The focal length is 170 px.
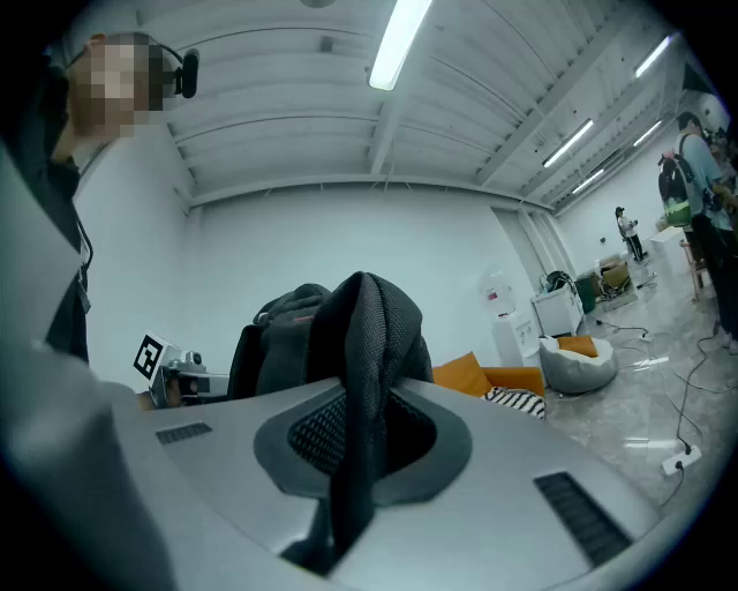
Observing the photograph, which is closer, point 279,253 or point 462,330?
point 279,253

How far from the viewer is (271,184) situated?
1421 mm

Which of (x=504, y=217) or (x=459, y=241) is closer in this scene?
(x=459, y=241)

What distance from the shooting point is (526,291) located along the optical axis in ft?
6.92

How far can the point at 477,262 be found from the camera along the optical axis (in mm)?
1970

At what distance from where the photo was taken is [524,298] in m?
2.04

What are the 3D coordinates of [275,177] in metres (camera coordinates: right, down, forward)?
(-0.937, -1.131, 1.409)

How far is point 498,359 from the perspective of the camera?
1605mm

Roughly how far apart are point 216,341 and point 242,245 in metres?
0.86

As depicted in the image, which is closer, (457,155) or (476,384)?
(476,384)

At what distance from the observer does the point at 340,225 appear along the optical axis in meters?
1.66

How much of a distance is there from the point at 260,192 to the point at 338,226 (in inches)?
39.30

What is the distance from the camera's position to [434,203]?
6.975 feet

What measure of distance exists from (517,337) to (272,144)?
113.89 inches

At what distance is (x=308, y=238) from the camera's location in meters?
1.53

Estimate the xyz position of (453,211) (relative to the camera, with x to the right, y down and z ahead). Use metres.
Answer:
(1.166, -1.126, 2.185)

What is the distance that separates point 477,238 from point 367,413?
2656mm
